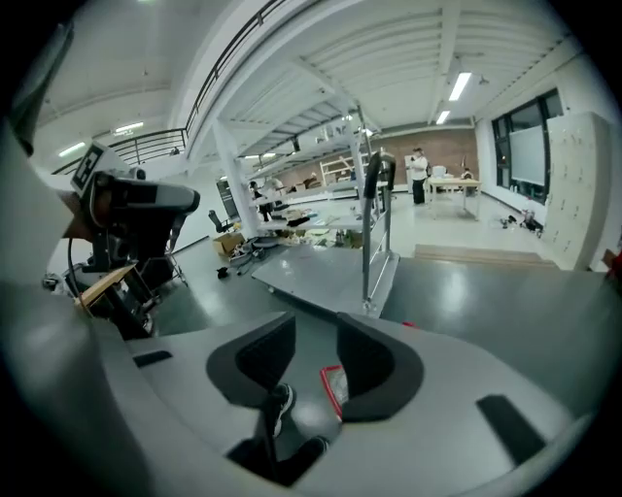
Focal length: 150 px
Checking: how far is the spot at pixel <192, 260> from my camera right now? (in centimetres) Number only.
285.6
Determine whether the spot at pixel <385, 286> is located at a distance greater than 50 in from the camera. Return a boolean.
False
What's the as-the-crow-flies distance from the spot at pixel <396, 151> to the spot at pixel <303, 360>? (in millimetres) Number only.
6545
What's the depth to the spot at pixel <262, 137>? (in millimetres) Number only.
1595
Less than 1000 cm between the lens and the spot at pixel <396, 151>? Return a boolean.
True
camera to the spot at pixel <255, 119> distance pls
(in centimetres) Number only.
266.3
